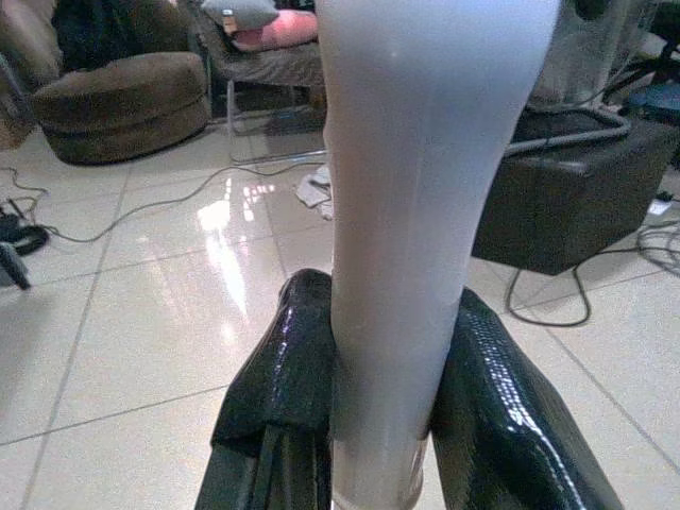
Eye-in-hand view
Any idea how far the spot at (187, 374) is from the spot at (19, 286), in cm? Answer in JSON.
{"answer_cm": 63.1}
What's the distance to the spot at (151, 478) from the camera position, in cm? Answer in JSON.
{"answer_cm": 74.2}
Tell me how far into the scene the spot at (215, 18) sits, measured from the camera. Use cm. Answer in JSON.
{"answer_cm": 136.2}
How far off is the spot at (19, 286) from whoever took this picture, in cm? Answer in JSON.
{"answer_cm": 116.1}
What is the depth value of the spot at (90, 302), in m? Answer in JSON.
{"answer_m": 1.098}
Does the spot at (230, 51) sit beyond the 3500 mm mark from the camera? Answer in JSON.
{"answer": false}
